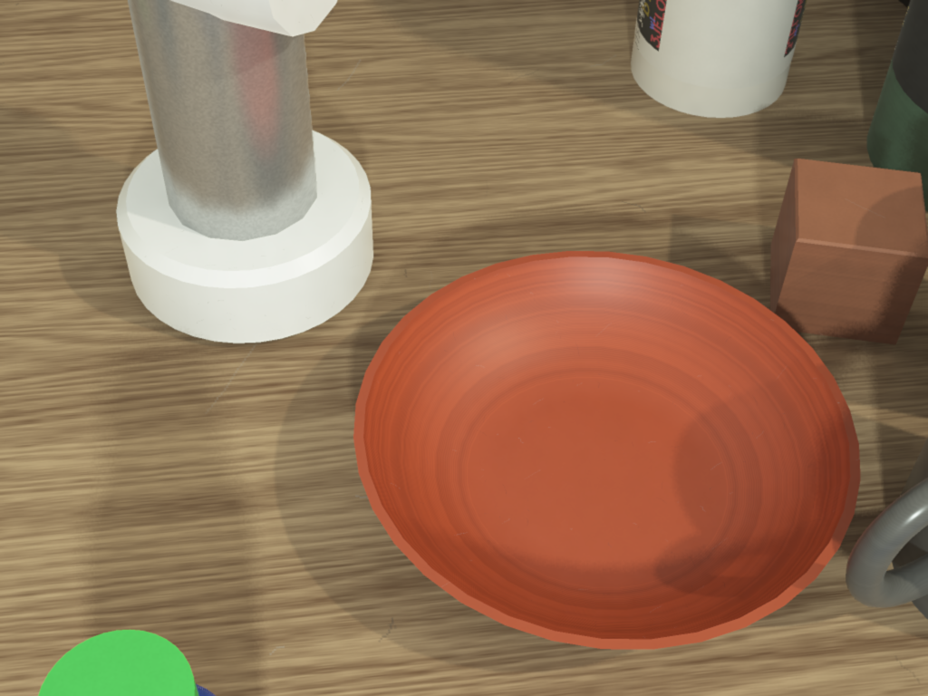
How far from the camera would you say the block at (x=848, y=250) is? 420 mm
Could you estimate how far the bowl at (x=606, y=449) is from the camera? 410 mm
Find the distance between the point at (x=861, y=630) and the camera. 372 mm
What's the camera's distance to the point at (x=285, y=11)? 351 mm
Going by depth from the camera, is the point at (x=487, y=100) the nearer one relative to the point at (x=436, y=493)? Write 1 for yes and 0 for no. 0
